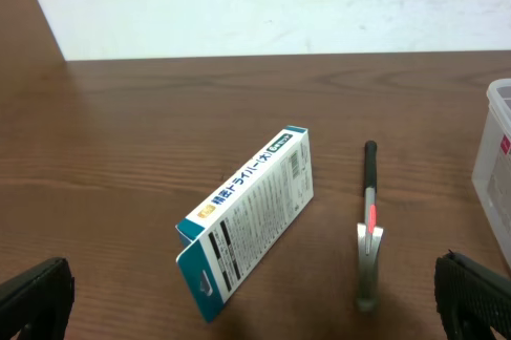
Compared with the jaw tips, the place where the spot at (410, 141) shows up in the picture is higher.
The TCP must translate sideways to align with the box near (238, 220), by 2 cm to the left.
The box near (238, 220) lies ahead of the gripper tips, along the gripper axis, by 12 cm.
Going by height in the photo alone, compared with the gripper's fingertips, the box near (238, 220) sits higher.
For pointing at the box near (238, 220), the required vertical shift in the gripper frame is down.
